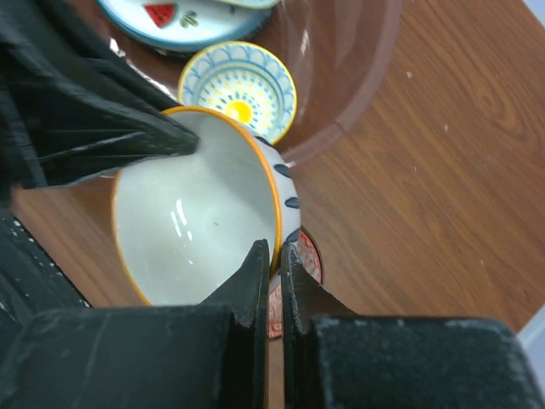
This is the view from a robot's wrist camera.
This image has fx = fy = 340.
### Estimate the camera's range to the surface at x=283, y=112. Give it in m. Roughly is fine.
It's 0.36 m away.

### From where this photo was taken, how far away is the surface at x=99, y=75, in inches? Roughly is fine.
5 in or so.

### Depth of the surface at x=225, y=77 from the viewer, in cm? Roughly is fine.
It's about 38 cm away.

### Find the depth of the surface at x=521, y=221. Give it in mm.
I'd estimate 446 mm.

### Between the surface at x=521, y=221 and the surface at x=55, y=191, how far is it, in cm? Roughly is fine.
58 cm

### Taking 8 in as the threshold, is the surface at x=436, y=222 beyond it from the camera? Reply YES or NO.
YES.

